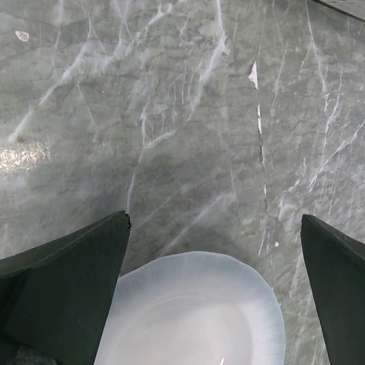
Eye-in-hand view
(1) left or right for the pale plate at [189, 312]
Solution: left
